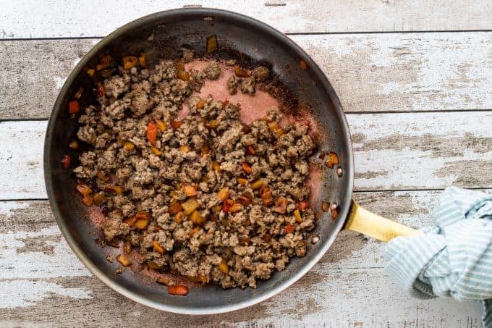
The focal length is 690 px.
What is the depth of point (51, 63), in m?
0.730
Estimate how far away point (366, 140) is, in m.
0.744
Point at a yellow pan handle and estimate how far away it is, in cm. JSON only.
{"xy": [375, 224], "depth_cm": 66.3}
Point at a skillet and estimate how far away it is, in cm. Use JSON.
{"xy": [296, 95], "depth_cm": 73.9}
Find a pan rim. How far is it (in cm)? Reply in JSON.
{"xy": [130, 292], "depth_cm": 69.3}
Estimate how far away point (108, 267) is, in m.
0.725
